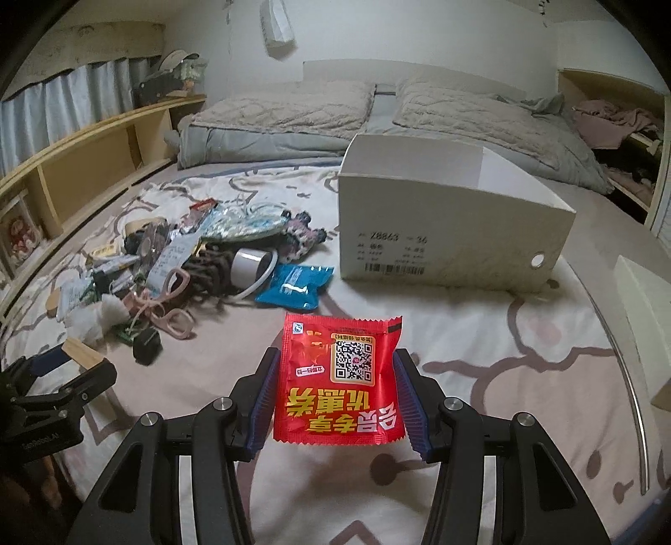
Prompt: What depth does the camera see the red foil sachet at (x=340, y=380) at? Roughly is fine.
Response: 0.11 metres

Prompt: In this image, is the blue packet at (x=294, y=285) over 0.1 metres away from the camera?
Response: Yep

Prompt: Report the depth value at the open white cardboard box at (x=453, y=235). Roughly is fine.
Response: 0.23 metres

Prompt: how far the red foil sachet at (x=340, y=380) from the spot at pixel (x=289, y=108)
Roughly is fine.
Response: 1.00 metres

